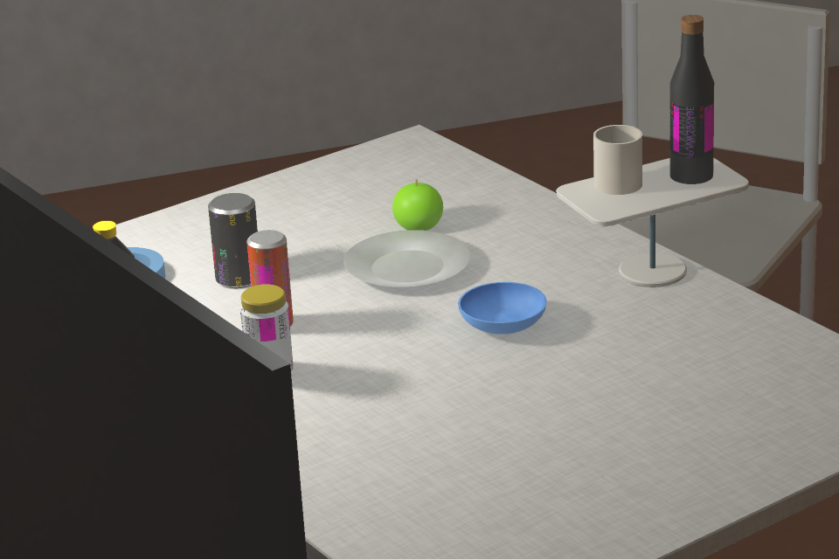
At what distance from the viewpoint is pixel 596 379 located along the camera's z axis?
2.95m

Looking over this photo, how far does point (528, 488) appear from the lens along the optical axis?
2.72 metres

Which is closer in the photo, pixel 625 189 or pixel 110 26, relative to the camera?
pixel 625 189

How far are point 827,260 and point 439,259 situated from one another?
218.4 cm

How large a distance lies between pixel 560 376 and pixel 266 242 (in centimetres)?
43.4

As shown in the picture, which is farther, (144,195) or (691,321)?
(144,195)

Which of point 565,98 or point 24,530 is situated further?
point 565,98

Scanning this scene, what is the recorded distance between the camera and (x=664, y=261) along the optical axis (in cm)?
321.8

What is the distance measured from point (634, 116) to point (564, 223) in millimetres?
1265

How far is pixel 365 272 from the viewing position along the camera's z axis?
10.603 ft

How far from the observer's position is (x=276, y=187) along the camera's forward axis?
3527 millimetres

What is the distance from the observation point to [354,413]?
2899 mm

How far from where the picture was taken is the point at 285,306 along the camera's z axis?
116.42 inches

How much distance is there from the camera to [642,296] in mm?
3145

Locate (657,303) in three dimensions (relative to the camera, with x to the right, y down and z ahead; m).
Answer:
(0.326, 0.033, 3.124)

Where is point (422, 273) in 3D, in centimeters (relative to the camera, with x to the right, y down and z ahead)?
(0.4, -0.8, 323.0)

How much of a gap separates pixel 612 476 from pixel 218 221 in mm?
748
